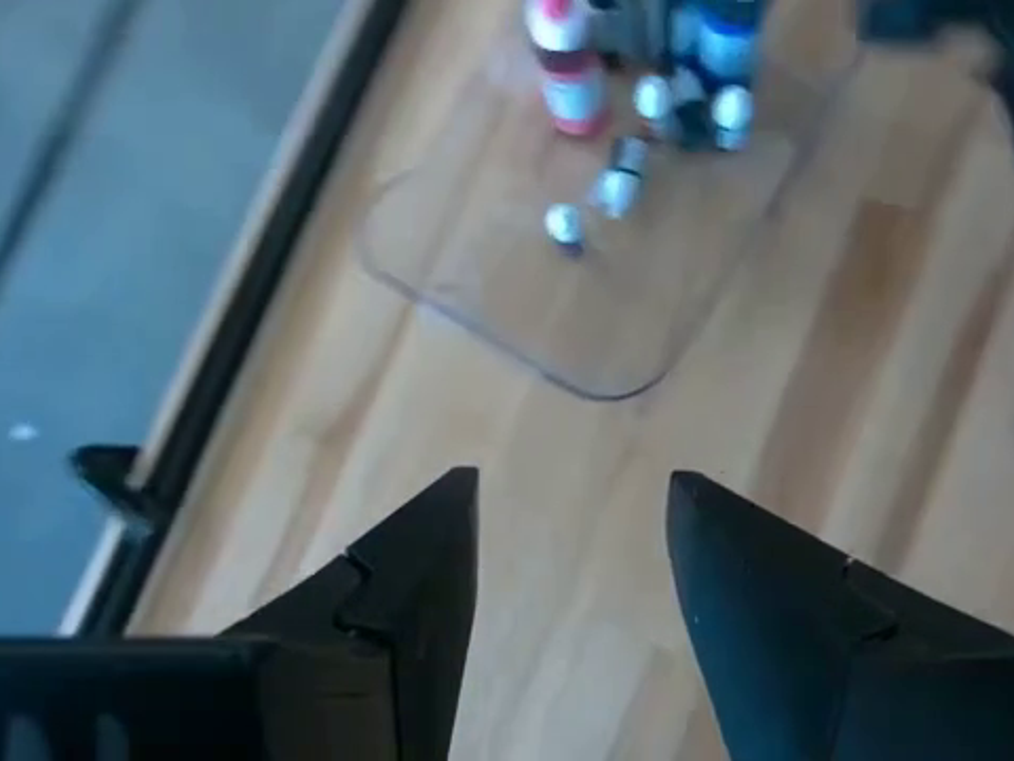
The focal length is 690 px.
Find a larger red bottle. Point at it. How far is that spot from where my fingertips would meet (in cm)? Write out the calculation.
Where the fingertips would meet: at (585, 506), depth: about 11.0 cm
Larger red bottle: at (571, 64), depth: about 35.2 cm
Ahead = object depth - fingertip depth = 35.2 - 11.0 = 24.2 cm
Right of the fingertips: about 1.5 cm
Down from the fingertips: about -18.5 cm
Total distance = sqrt(ahead^2 + right^2 + down^2) = sqrt(24.2^2 + 1.5^2 + (-18.5)^2) = 30.5 cm
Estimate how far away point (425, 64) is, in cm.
45.8
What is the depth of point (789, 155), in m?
0.40
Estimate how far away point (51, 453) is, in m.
1.47
